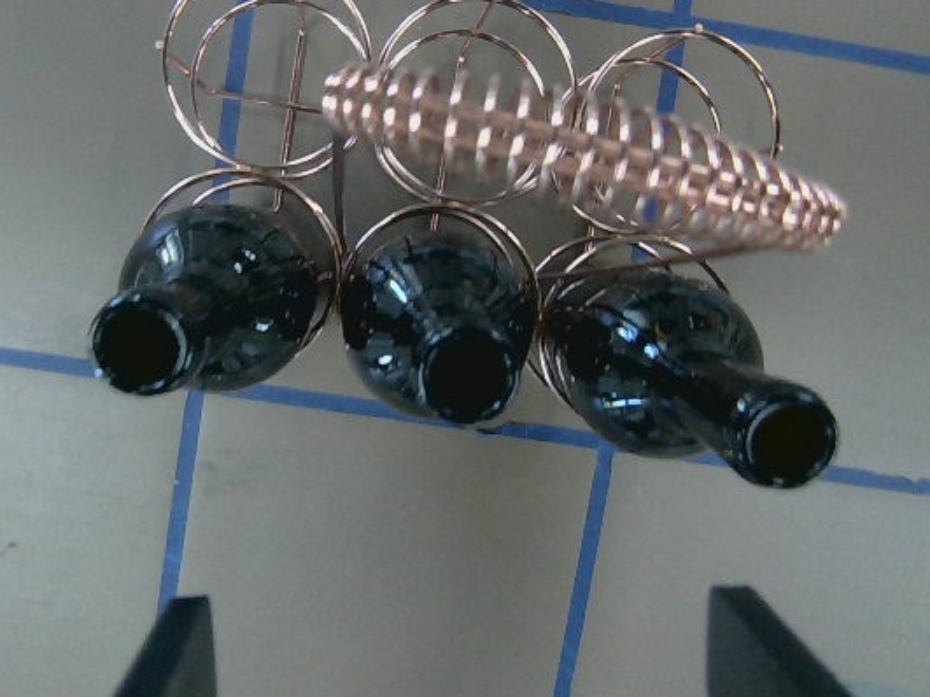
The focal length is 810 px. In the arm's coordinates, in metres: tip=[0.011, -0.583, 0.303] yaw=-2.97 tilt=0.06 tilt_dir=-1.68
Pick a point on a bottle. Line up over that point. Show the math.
Bottle: pixel (654, 354)
Going straight down, the gripper lands at: (409, 396)
Gap right in the image ≈ 0.081 m
Gap up in the image ≈ 0.038 m
Image right, in the arm's axes = (cos(yaw), sin(yaw)) = (cos(-2.97), sin(-2.97)) = (-0.985, -0.171)
Image up, in the arm's axes = (-sin(yaw), cos(yaw)) = (0.171, -0.985)
Move = gap right × image right + gap up × image up = 0.081 × (-0.985, -0.171) + 0.038 × (0.171, -0.985) = (-0.073, -0.051) m
Target = tip + move = (0.011, -0.583) + (-0.073, -0.051) = (-0.062, -0.634) m
Length of the move = √((-0.073)² + (-0.051)²) = 0.089 m
Already lined up (within 0.02 m)? 0.089 ≥ 0.02, so no
